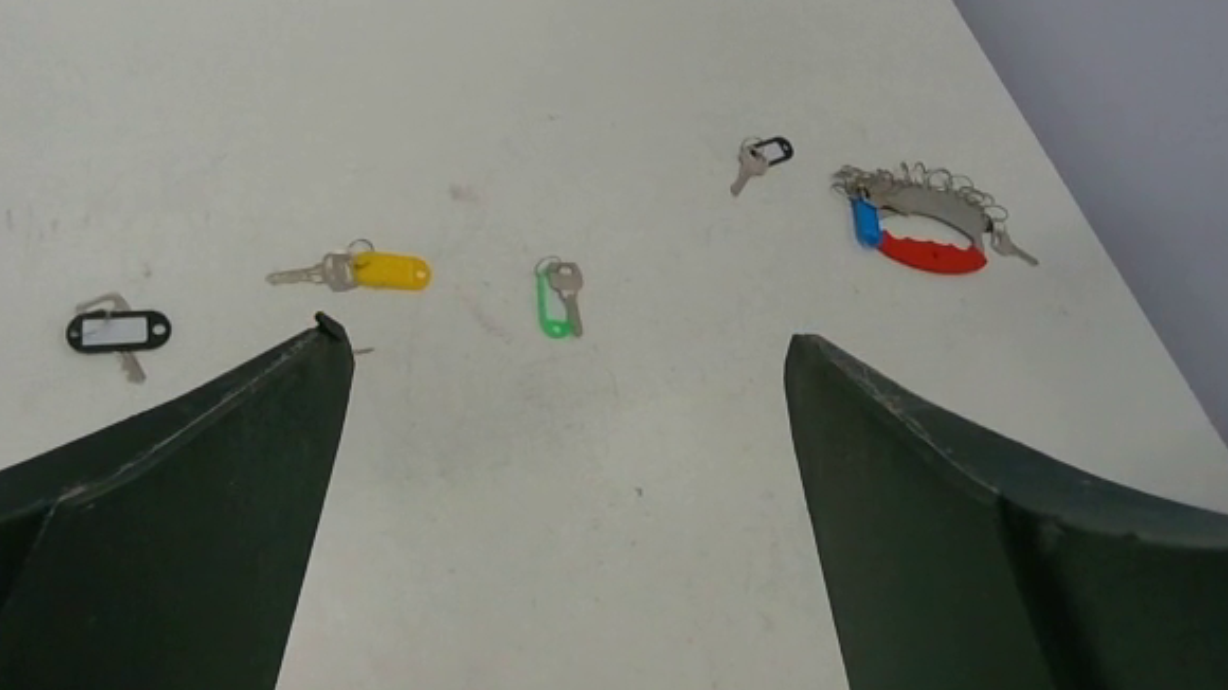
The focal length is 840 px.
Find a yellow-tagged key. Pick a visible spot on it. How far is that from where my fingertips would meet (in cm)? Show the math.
Where the fingertips would meet: at (562, 348), depth ~ 14.9 cm
Yellow-tagged key: at (380, 269), depth ~ 50.6 cm
Forward = object depth - fingertip depth = 50.6 - 14.9 = 35.7 cm
Right of the fingertips ~ -12.3 cm
Down from the fingertips ~ -0.7 cm
Straight-line distance = sqrt(forward**2 + right**2 + down**2) = sqrt(35.7**2 + (-12.3)**2 + (-0.7)**2) = 37.8 cm
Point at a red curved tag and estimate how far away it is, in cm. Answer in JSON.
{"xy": [926, 255], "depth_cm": 69.6}
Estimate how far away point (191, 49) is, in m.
0.53
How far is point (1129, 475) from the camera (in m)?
0.67
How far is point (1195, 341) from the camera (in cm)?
78.9
